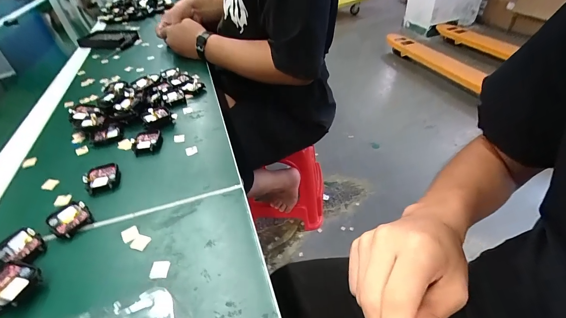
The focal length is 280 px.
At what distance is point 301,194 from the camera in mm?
1064

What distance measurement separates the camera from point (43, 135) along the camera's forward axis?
1.461 ft

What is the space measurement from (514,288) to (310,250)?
0.822m

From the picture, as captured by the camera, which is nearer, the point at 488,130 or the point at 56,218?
the point at 56,218

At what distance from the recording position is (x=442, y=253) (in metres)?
0.197

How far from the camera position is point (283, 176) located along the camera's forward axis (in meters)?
0.949

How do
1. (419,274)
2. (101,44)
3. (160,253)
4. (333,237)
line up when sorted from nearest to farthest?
1. (419,274)
2. (160,253)
3. (101,44)
4. (333,237)

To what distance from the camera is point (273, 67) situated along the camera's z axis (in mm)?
561

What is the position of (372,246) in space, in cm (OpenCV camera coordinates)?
(6.9, 6.8, 21.9)

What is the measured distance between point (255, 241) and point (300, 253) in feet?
2.760

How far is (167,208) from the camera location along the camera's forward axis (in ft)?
1.062

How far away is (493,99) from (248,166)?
596 mm

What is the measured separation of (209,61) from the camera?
665mm

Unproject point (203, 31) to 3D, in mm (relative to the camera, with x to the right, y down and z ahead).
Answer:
(-176, -281, 625)

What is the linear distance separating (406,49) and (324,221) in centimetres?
194.8

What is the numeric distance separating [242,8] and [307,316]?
59.6 centimetres

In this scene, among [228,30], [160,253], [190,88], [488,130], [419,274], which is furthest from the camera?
[228,30]

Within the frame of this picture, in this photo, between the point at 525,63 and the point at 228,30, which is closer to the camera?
the point at 525,63

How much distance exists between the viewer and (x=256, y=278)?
0.846 ft

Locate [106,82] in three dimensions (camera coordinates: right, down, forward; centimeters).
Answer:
(-37.8, -16.3, 60.6)

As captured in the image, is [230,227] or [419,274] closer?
[419,274]

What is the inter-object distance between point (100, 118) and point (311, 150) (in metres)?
0.710

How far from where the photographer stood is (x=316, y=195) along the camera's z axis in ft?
3.694
